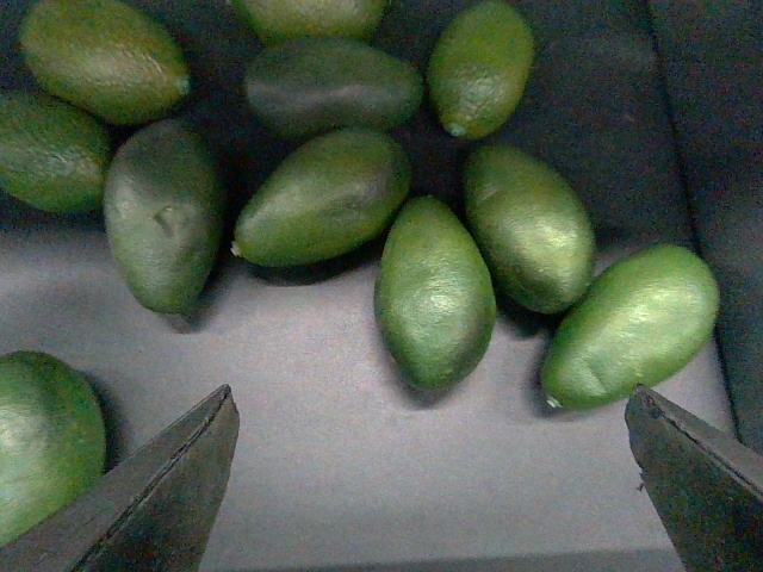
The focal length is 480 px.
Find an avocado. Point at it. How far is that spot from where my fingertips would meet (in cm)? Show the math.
Where the fingertips would meet: pixel (419, 398), depth ≈ 10.0 cm
Avocado: pixel (435, 292), depth ≈ 20.0 cm
Ahead = object depth − fingertip depth = 20.0 − 10.0 = 10.0 cm
Right of the fingertips ≈ 1.5 cm
Down from the fingertips ≈ -2.2 cm
Total distance = √(ahead² + right² + down²) = √(10.0² + 1.5² + (-2.2)²) = 10.3 cm
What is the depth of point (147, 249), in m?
0.210
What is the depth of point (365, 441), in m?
0.228
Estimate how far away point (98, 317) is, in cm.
23.8
